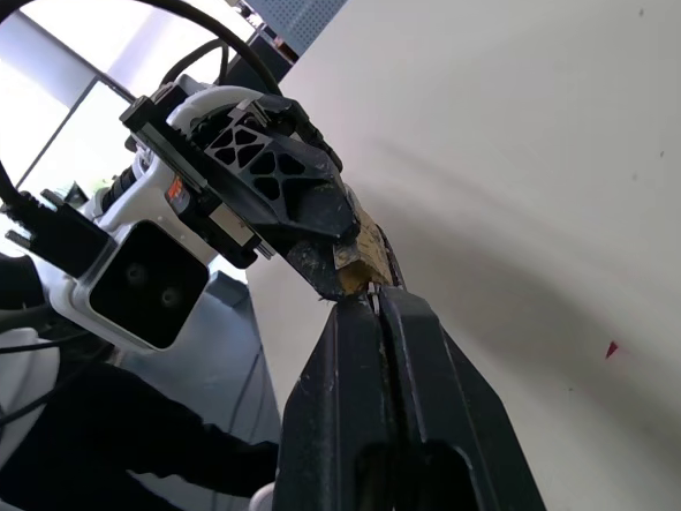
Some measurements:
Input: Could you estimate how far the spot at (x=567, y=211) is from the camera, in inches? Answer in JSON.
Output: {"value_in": 8.4}
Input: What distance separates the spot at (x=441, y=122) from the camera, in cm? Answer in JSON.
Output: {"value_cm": 32.6}
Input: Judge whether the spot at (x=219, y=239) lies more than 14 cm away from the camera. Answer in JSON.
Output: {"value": true}
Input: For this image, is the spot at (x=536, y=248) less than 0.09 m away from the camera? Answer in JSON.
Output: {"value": false}
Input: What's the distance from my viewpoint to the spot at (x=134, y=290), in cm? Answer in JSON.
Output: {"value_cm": 17.0}
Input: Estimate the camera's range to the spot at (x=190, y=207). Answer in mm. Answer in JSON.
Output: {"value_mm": 162}
